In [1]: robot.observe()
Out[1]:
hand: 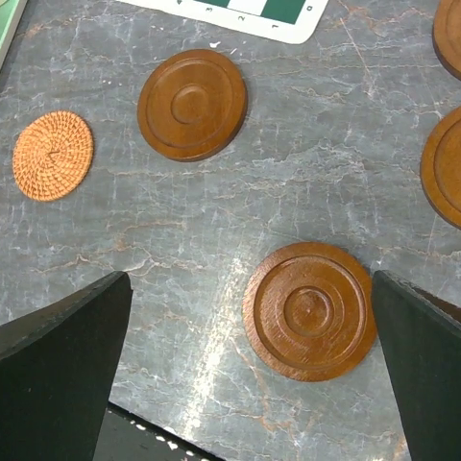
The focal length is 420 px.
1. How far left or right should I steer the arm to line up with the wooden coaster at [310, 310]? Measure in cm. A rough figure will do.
5cm right
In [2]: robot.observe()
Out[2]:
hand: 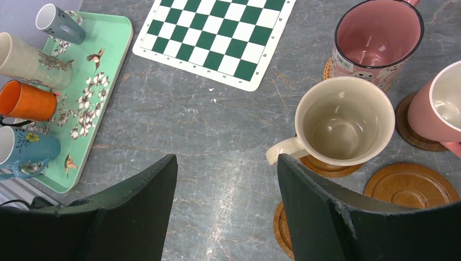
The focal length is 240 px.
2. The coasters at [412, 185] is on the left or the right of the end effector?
right
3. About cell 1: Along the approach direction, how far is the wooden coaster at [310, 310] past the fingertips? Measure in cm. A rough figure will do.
8cm
